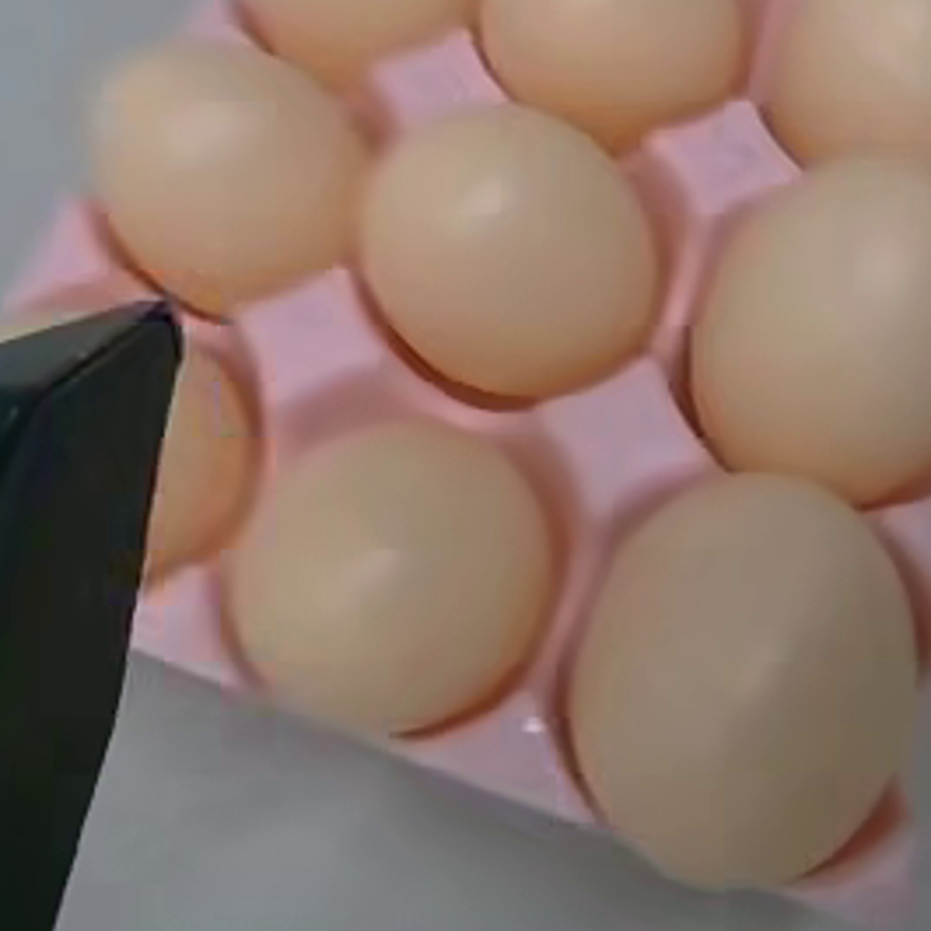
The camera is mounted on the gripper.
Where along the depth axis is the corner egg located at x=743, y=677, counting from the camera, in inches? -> 5.6
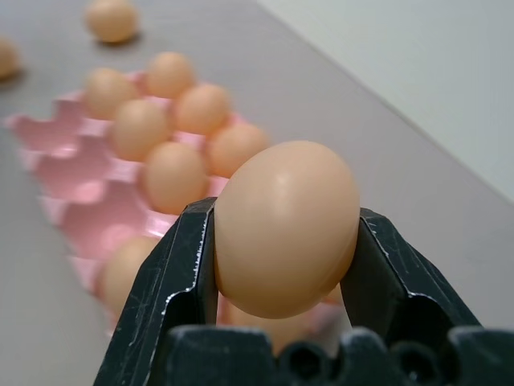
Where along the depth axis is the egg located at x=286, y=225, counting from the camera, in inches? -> 2.7
